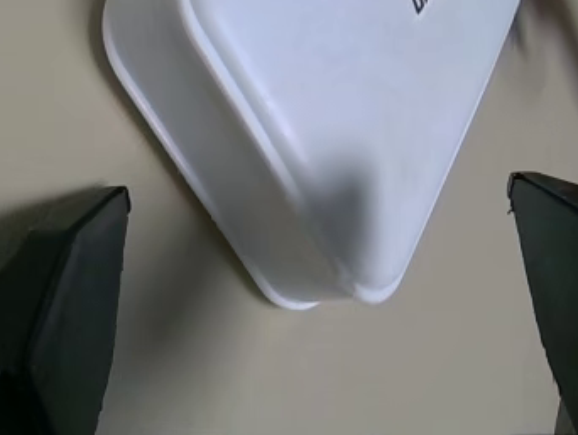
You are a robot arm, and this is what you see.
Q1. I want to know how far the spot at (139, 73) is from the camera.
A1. around 13.1 centimetres

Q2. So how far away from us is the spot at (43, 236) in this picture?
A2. around 9.9 centimetres

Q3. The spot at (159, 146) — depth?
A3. around 14.1 centimetres

